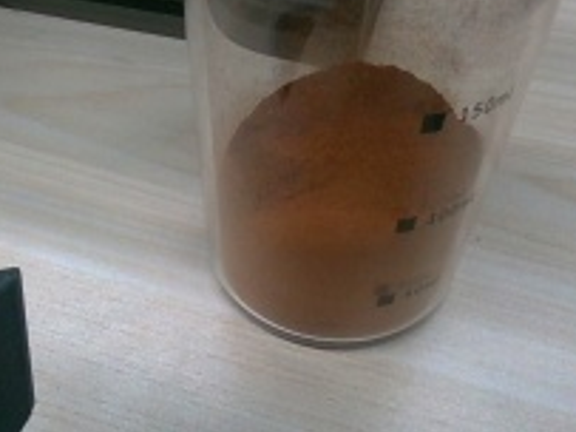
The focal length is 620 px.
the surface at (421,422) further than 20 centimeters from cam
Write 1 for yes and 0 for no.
0
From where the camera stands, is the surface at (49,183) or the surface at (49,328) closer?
That's the surface at (49,328).
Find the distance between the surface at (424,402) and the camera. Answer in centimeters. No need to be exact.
That's 16 centimeters.
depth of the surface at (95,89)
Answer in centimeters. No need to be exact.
26 centimeters from the camera.
